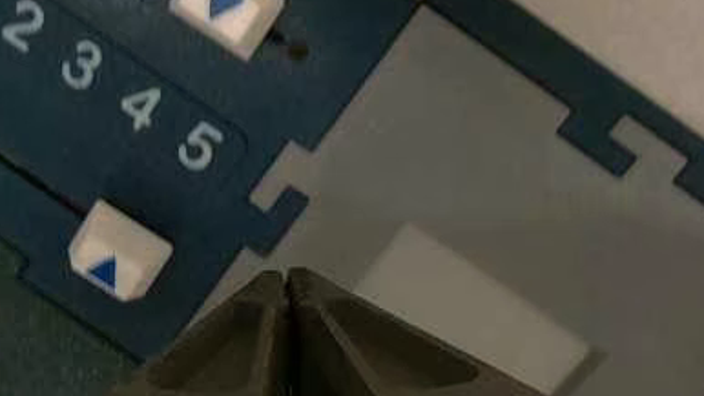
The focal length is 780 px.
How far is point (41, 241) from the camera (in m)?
0.170
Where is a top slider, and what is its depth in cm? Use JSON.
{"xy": [227, 2], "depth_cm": 14.1}
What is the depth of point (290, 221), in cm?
16.2
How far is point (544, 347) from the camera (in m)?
0.162
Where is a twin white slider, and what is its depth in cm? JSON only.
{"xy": [103, 254], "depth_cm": 15.3}
